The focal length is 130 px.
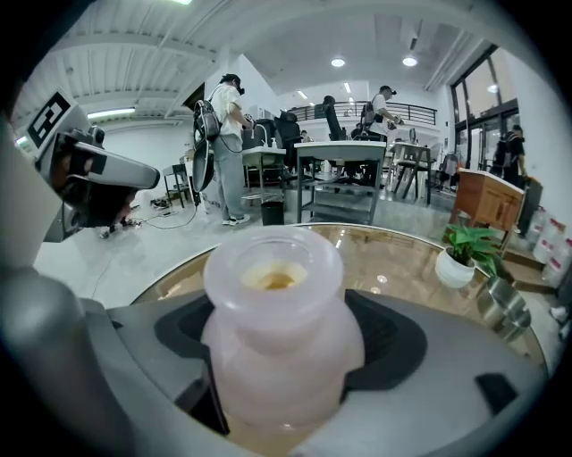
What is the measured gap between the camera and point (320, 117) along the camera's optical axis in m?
5.433

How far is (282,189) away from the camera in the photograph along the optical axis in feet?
5.489

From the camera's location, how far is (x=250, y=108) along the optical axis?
2576 mm

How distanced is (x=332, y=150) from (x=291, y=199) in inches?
33.82

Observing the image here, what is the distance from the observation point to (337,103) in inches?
194.51

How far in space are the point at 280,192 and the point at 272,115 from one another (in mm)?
3106

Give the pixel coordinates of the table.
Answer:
[392, 259]

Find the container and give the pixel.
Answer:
(273,329)

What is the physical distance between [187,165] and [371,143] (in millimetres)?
2335

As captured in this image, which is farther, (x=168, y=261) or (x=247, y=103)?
(x=247, y=103)

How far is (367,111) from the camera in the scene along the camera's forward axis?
4.774 feet

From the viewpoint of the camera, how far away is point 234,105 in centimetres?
87.8

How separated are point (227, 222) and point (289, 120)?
66.40 inches

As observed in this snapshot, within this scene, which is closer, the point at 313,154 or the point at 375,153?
the point at 375,153

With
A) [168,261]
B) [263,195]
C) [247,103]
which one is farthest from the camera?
[247,103]

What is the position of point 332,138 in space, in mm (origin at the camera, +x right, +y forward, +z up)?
(522, 1322, 985)

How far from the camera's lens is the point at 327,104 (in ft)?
3.842

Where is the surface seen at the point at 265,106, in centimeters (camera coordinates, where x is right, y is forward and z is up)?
(-55.9, 293.2, 324.5)

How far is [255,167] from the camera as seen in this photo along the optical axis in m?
1.771
